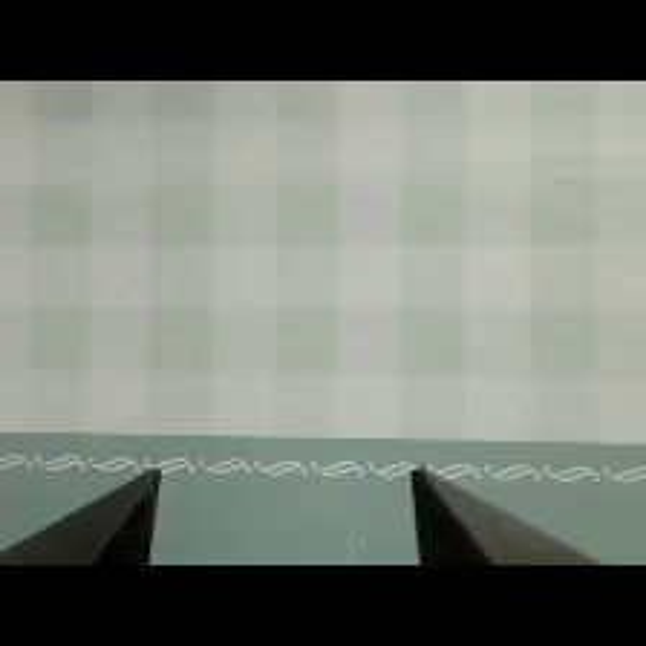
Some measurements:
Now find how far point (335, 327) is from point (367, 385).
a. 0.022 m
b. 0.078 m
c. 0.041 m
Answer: c.
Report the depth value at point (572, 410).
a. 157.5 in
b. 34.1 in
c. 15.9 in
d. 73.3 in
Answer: c.
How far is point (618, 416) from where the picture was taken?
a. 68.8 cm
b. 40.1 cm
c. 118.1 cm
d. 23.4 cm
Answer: b.
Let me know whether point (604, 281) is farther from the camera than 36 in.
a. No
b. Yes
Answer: a.
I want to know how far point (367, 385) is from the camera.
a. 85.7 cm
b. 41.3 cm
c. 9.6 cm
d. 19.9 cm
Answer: b.
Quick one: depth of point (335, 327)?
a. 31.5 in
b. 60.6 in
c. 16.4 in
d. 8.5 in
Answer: c.
